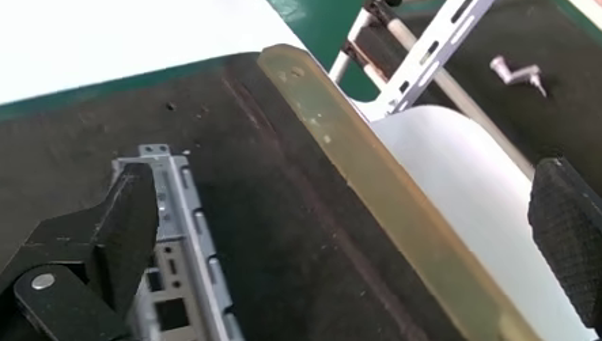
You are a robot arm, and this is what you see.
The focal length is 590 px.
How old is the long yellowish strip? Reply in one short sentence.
The photo doesn't show how old the strip is.
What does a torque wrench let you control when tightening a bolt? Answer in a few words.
How tightly it's turned
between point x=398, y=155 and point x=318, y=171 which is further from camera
point x=398, y=155
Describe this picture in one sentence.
Two black gripper fingers are seen over a dark surface with a slotted metal part on the left, a long yellowish strip running diagonally, and white and metal pieces behind it.
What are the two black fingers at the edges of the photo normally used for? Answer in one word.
Gripping
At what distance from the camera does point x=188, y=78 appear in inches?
14.1
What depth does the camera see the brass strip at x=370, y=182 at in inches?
13.6
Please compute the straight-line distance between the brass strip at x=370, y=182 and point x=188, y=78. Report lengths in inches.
5.0
